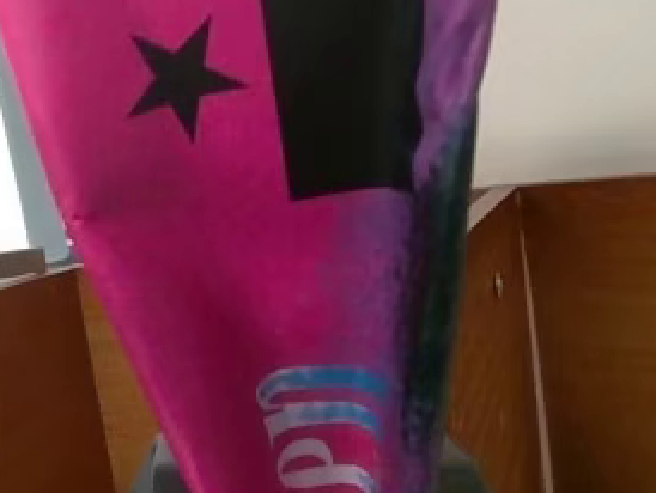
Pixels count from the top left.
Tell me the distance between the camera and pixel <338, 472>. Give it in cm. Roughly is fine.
6
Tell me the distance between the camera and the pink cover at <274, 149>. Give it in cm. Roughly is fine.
6
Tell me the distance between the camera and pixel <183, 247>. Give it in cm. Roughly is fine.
6
